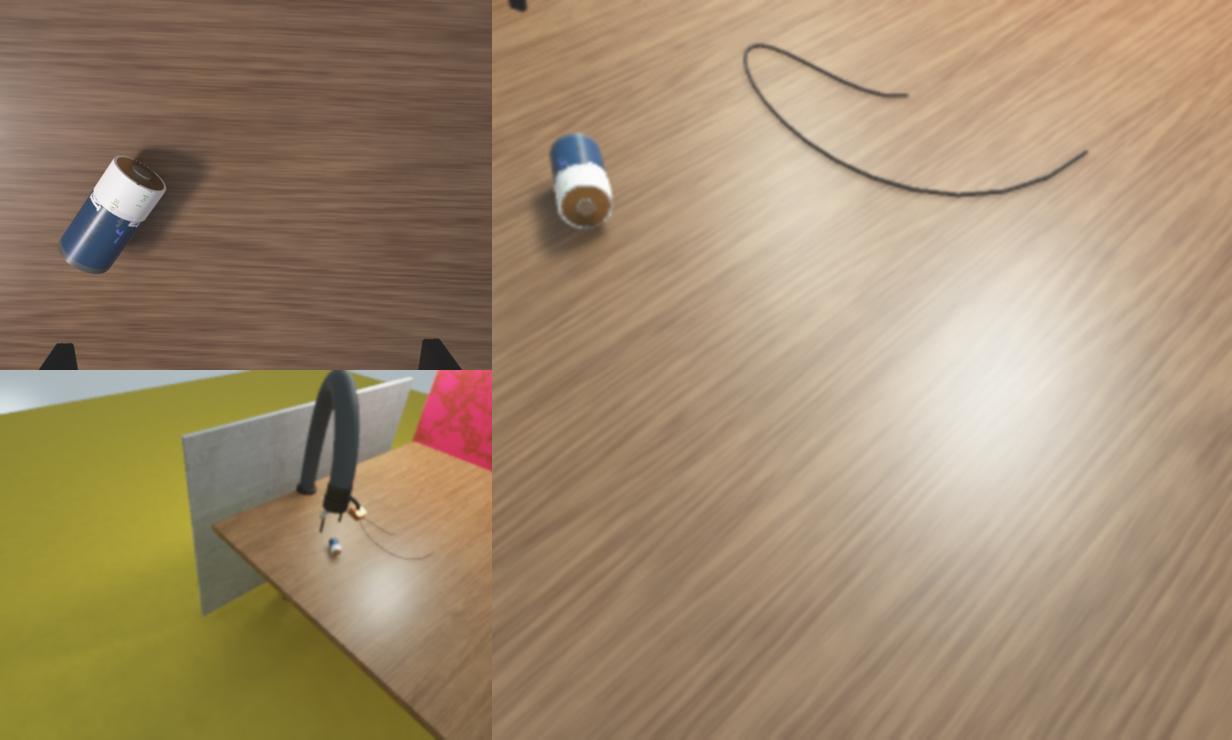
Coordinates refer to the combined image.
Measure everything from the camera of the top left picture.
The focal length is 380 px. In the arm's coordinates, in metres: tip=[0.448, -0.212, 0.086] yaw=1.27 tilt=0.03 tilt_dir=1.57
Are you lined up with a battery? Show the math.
Battery: at (110, 215)
Going straight down, the gripper lands at: (239, 189)
Error right in the image: about -0.068 m
Error up in the image: about -0.003 m
Image right, in the arm's axes = (cos(yaw), sin(yaw)) = (cos(1.27), sin(1.27)) = (0.296, 0.955)
Image up, in the arm's axes = (-sin(yaw), cos(yaw)) = (-0.955, 0.296)
Move = error right * image right + error up * image up = -0.068 * (0.296, 0.955) + (-0.003) * (-0.955, 0.296) = (-0.017, -0.066) m
Target = tip + move = (0.448, -0.212) + (-0.017, -0.066) = (0.431, -0.278) m
Distance to move = sqrt((-0.017)^2 + (-0.066)^2) = 0.068 m
Lined up (within 0.02 m)? 0.068 >= 0.02, so no
